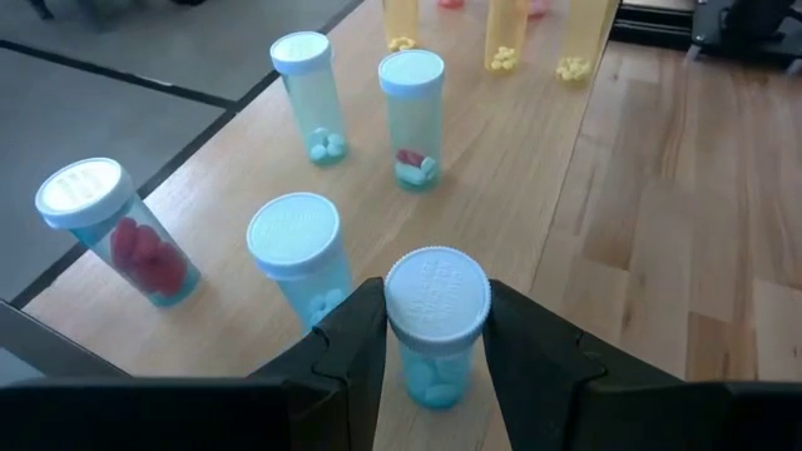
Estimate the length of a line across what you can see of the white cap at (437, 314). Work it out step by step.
Physical size ≈ 2.6 cm
Edge pixels: (437, 247), (437, 353)
Size in the image = 353 − 247 = 106 px
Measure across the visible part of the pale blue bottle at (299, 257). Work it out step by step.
Physical size ≈ 2.3 cm
Edge pixels: (271, 279), (340, 227)
Size in the image = √((340 − 271)² + (279 − 227)²) = 86 px
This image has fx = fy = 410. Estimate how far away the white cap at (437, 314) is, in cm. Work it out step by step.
Distance from the camera = focal length × physical size / size in the image = 410 × 2.6 / 106 = 10.1 cm
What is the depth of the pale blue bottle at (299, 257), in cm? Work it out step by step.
Distance from the camera = focal length × physical size / size in the image = 410 × 2.3 / 86 = 11.0 cm
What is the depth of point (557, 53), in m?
0.269
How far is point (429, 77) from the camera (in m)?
0.155
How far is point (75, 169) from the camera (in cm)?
13.7
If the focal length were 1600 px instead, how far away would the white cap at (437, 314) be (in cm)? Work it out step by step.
Distance from the camera = focal length × physical size / size in the image = 1600 × 2.6 / 106 = 39.2 cm
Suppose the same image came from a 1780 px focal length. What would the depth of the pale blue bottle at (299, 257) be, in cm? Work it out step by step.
Distance from the camera = focal length × physical size / size in the image = 1780 × 2.3 / 86 = 47.6 cm
